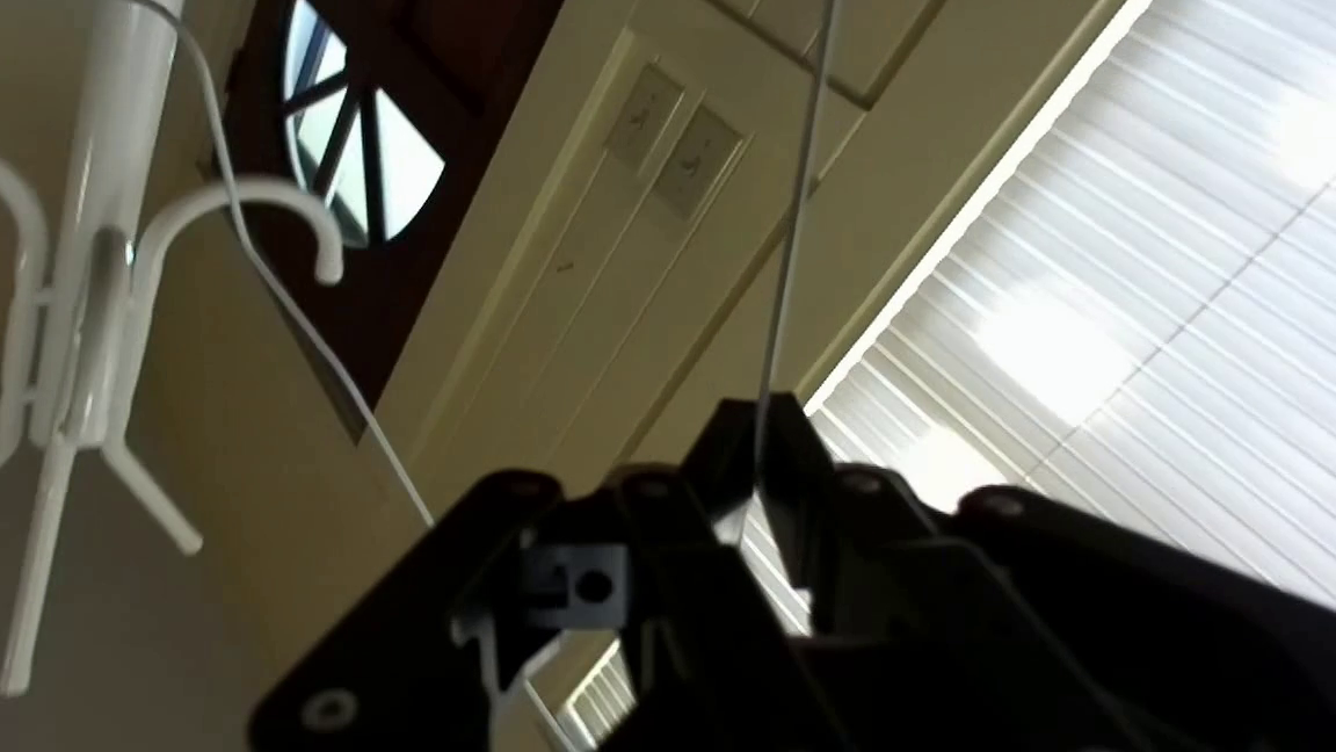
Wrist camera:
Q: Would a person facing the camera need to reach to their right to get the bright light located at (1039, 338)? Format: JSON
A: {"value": "no"}
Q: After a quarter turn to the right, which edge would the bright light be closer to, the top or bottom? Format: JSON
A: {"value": "bottom"}
